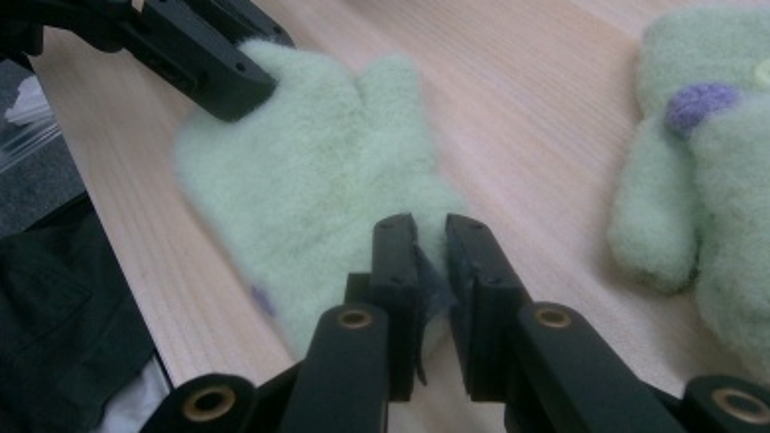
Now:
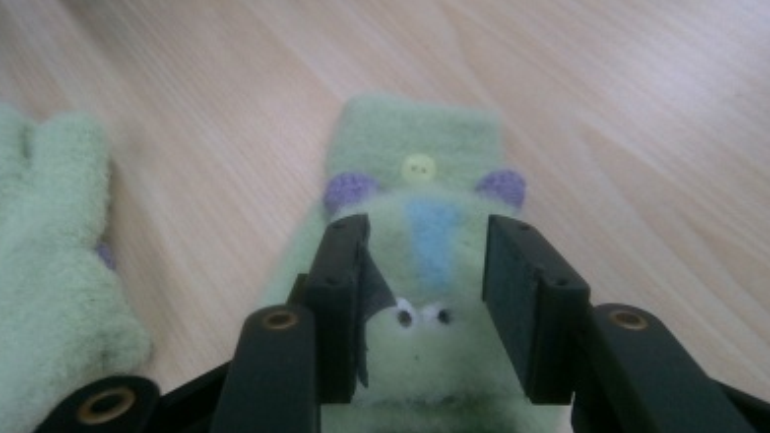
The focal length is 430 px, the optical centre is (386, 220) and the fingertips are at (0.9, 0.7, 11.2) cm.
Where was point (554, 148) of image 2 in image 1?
out of view
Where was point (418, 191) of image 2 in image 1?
out of view
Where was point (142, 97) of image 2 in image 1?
[410, 49]
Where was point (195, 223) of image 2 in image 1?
[501, 158]
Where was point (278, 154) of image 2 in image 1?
[569, 88]
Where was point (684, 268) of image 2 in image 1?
out of view
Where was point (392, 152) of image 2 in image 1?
[737, 60]
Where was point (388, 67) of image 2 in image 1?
out of view
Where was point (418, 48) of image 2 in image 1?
out of view
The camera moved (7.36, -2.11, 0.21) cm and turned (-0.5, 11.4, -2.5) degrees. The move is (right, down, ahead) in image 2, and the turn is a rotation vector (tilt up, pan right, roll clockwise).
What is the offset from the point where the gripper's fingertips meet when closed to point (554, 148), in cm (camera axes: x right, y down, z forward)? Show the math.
In image 1: out of view, so can't triangulate
Depth by eye ≈ 15.9 cm
Right of the camera = (x - centre x) × depth / focal length = (554 - 386) × 15.9 / 430 = 6.2 cm
Down from the camera = (y - centre y) × depth / focal length = (148 - 220) × 15.9 / 430 = -2.7 cm
From the fingertips = (right, down, depth) - fingertips = (6.2, -2.7, 15.9) - (0.9, 0.7, 11.2) = (5.3, -3.4, 4.7) cm
Would closing now pinch that exact spot? no
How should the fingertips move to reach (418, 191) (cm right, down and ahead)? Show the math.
In image 1: out of view, so can't triangulate
Depth by eye ≈ 12.5 cm
Right of the camera = (x - centre x) × depth / focal length = (418 - 386) × 12.5 / 430 = 0.9 cm
Down from the camera = (y - centre y) × depth / focal length = (191 - 220) × 12.5 / 430 = -0.8 cm
From the fingertips = (right, down, depth) - fingertips = (0.9, -0.8, 12.5) - (0.9, 0.7, 11.2) = (0.0, -1.5, 1.3) cm
Would closing now pinch that exact spot? no
